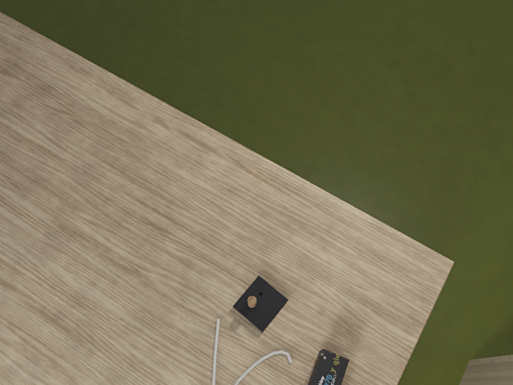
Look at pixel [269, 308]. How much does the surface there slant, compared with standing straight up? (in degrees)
90 deg
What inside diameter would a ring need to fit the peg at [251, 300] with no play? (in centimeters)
1.6 cm
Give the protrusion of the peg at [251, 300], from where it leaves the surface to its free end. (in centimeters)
3.1 cm
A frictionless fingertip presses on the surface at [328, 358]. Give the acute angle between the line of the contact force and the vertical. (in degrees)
0 deg
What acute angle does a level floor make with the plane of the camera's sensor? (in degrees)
22 deg
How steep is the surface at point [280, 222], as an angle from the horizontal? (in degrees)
0 deg
